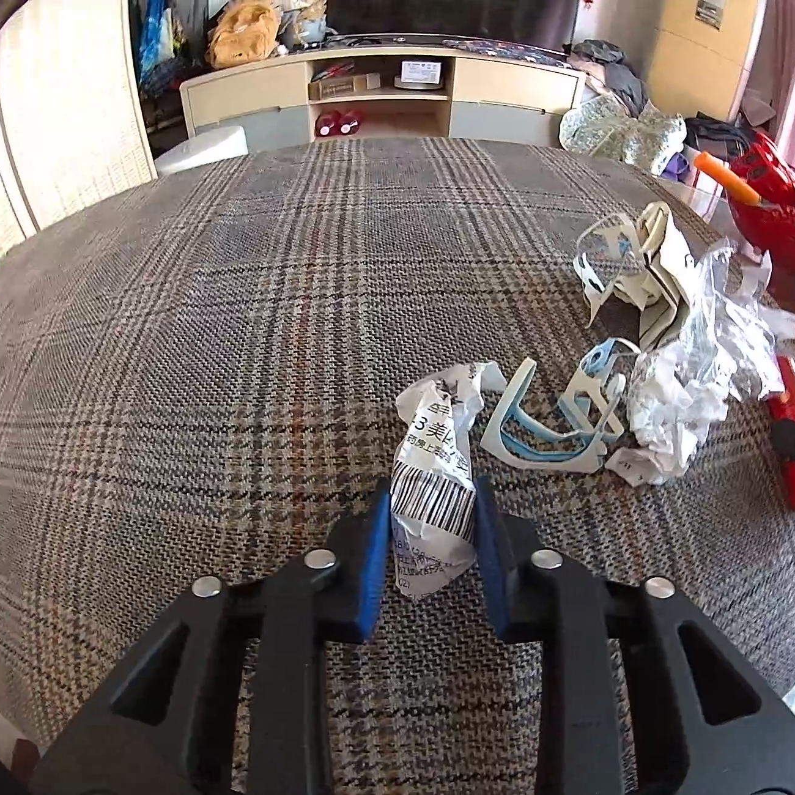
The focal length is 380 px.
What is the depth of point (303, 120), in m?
1.027
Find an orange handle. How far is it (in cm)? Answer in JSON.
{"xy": [707, 164], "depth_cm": 26.0}
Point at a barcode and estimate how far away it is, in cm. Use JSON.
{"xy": [428, 498], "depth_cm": 10.5}
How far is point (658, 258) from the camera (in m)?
0.144
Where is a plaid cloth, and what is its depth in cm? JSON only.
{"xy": [174, 379], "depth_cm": 14.6}
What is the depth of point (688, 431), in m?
0.125
